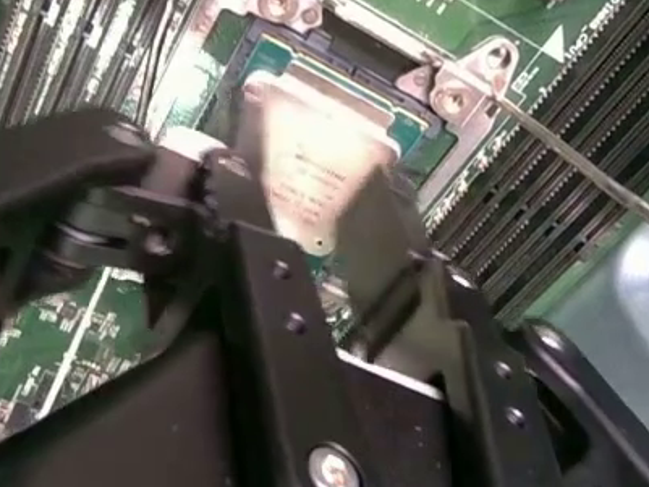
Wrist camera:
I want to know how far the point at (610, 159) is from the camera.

0.163 meters

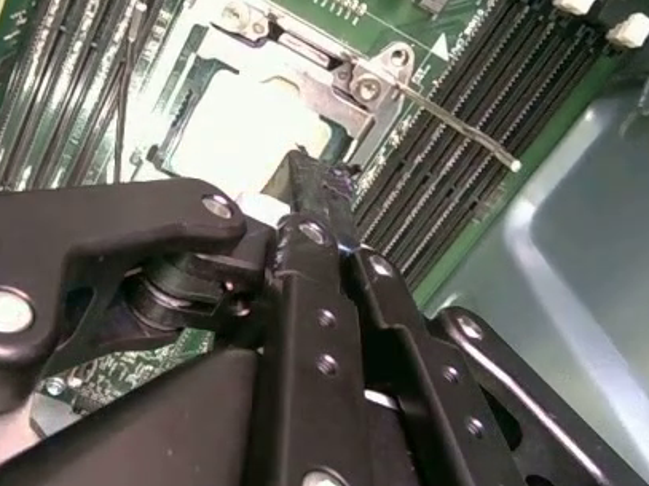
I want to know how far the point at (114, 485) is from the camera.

0.060 meters

